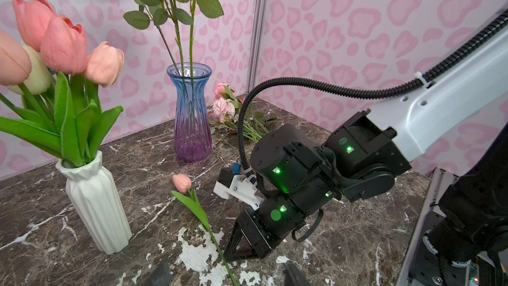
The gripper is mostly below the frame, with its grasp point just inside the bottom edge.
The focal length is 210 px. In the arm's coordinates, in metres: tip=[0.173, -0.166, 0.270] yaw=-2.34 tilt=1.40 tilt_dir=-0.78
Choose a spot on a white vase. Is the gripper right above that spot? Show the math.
White vase: pixel (91, 189)
Going straight down, the gripper lands: below the image
Offset right in the image: about -0.176 m
Offset up in the image: about 0.152 m
Image right, in the arm's axes = (cos(yaw), sin(yaw)) = (cos(-2.34), sin(-2.34)) = (-0.696, -0.718)
Image up, in the arm's axes = (-sin(yaw), cos(yaw)) = (0.718, -0.696)
Move = offset right * image right + offset up * image up = -0.176 * (-0.696, -0.718) + 0.152 * (0.718, -0.696) = (0.232, 0.021) m
New position = tip + move = (0.173, -0.166) + (0.232, 0.021) = (0.405, -0.145) m
Length of the move = sqrt(0.232^2 + 0.021^2) = 0.233 m
Lined up (within 0.02 m)? 0.233 >= 0.02, so no
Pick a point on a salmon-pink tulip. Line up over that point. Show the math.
Salmon-pink tulip: pixel (64, 54)
Going straight down, the gripper lands: below the image
Offset right in the image: about -0.145 m
Offset up in the image: about 0.149 m
Image right, in the arm's axes = (cos(yaw), sin(yaw)) = (cos(-2.34), sin(-2.34)) = (-0.696, -0.718)
Image up, in the arm's axes = (-sin(yaw), cos(yaw)) = (0.718, -0.696)
Move = offset right * image right + offset up * image up = -0.145 * (-0.696, -0.718) + 0.149 * (0.718, -0.696) = (0.208, 0.000) m
New position = tip + move = (0.173, -0.166) + (0.208, 0.000) = (0.381, -0.166) m
Length of the move = sqrt(0.208^2 + 0.000^2) = 0.208 m
Lined up before the move (within 0.02 m)? 0.208 >= 0.02, so no
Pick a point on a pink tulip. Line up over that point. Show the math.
Pink tulip: pixel (105, 59)
Going straight down, the gripper lands: below the image
Offset right in the image: about -0.124 m
Offset up in the image: about 0.175 m
Image right, in the arm's axes = (cos(yaw), sin(yaw)) = (cos(-2.34), sin(-2.34)) = (-0.696, -0.718)
Image up, in the arm's axes = (-sin(yaw), cos(yaw)) = (0.718, -0.696)
Move = offset right * image right + offset up * image up = -0.124 * (-0.696, -0.718) + 0.175 * (0.718, -0.696) = (0.212, -0.033) m
New position = tip + move = (0.173, -0.166) + (0.212, -0.033) = (0.385, -0.199) m
Length of the move = sqrt(0.212^2 + (-0.033)^2) = 0.215 m
Lined up before the move (within 0.02 m)? 0.215 >= 0.02, so no
